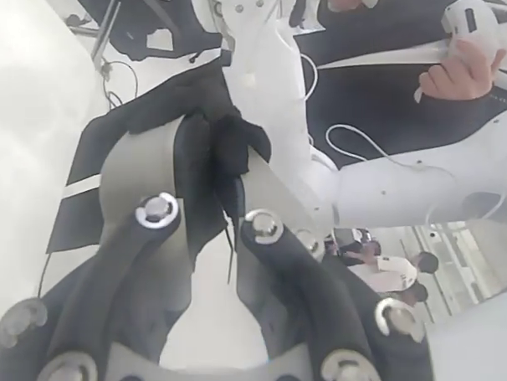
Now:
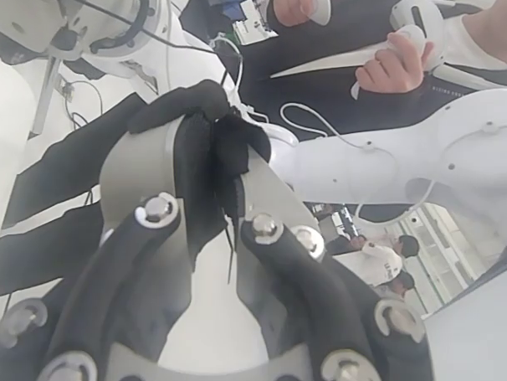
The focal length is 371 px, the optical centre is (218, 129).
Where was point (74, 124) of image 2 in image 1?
[110, 103]
